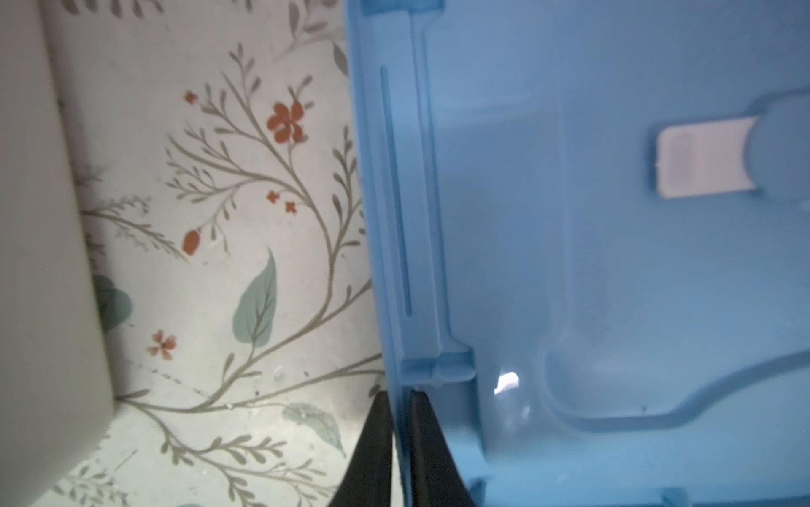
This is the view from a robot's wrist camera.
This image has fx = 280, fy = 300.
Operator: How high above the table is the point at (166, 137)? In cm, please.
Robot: 0.0 centimeters.
